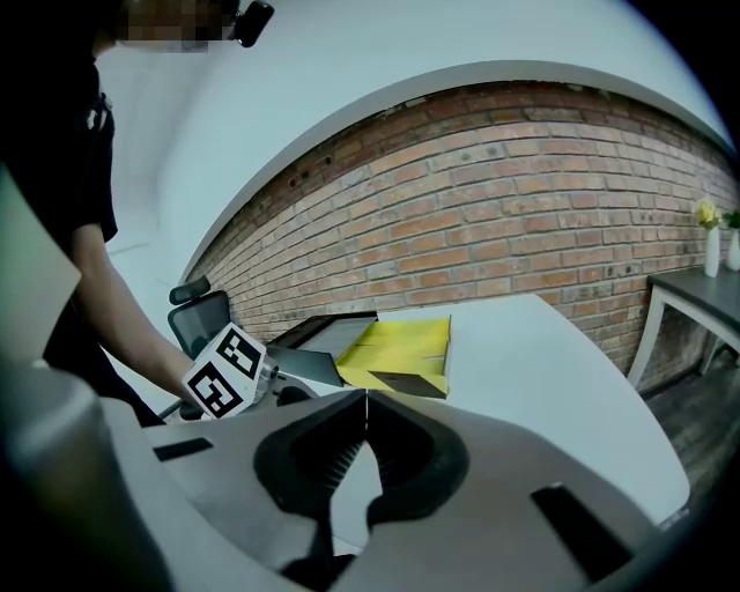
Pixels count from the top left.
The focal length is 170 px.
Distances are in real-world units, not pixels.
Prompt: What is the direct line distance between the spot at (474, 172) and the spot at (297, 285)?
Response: 32.1 in

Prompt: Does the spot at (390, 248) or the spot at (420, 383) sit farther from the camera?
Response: the spot at (390, 248)

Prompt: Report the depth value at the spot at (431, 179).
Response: 17.8 in

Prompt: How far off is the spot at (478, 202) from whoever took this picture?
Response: 16.8 in

